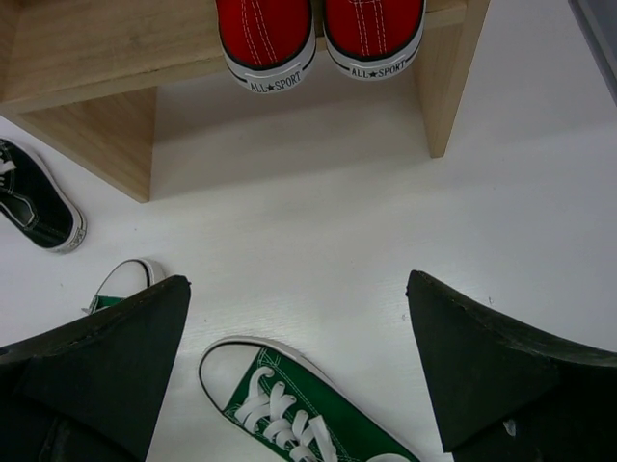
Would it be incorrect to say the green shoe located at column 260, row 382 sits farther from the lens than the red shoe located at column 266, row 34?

no

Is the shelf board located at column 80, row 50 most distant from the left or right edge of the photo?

right

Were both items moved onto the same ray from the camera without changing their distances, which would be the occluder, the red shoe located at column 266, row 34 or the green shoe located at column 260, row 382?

the red shoe

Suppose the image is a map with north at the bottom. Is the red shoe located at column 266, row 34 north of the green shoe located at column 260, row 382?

no

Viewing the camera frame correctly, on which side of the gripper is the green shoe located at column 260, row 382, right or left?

left

